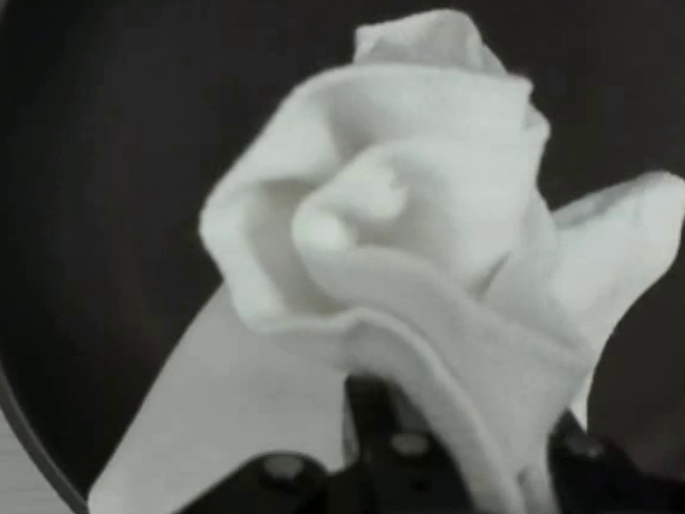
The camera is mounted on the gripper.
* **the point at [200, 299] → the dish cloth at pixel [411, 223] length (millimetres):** 189
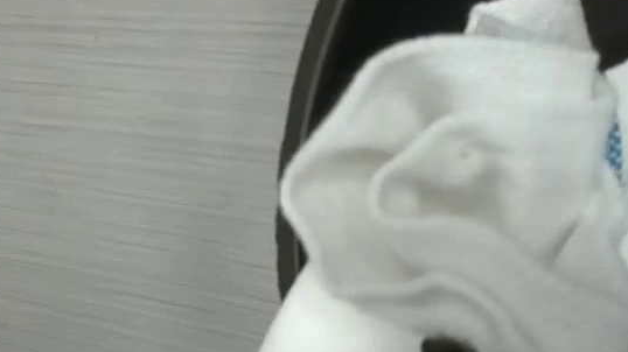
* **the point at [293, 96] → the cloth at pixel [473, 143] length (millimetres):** 74
